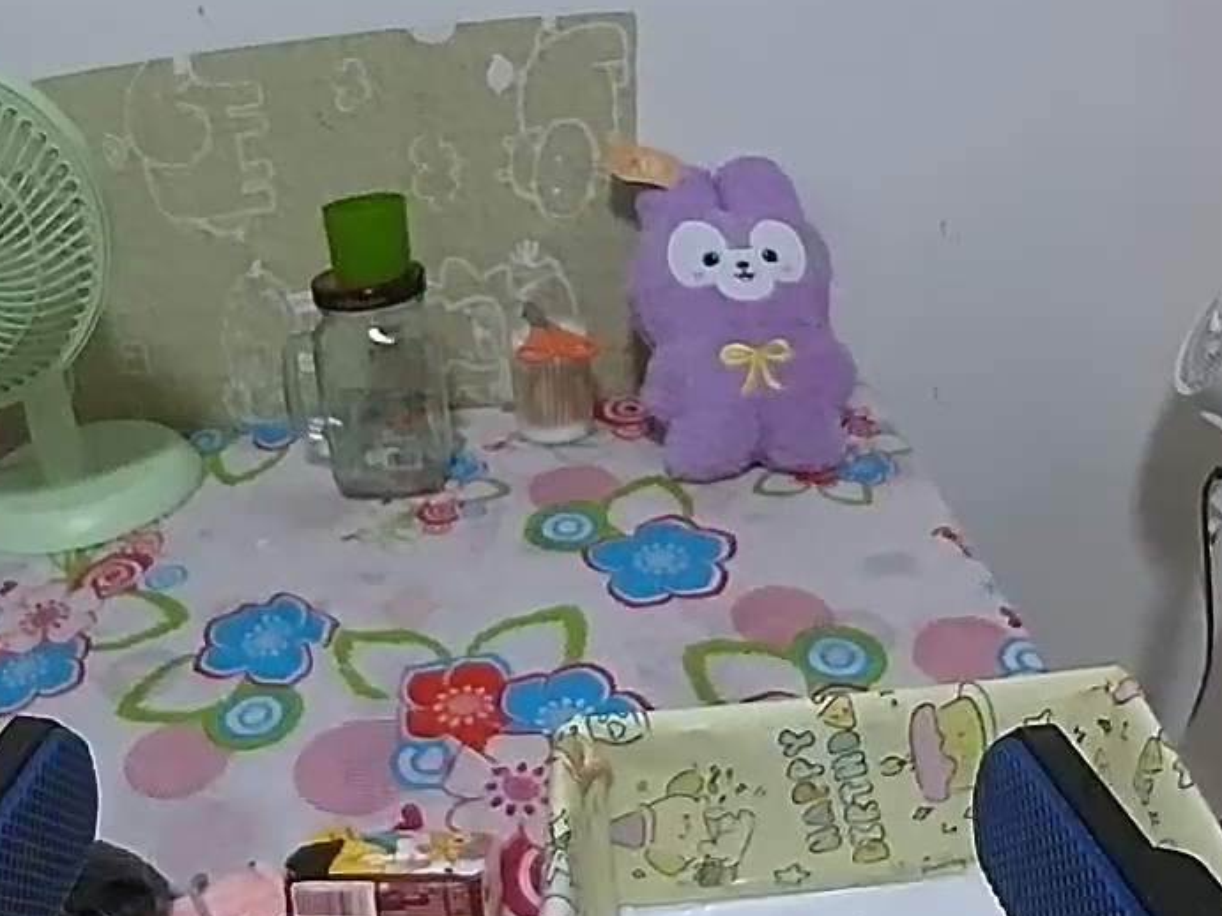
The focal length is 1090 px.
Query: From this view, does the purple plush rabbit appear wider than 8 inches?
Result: no
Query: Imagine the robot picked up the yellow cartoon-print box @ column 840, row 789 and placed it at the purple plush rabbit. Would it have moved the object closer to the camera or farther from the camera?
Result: farther
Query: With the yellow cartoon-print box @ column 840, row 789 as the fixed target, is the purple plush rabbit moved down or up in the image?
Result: down
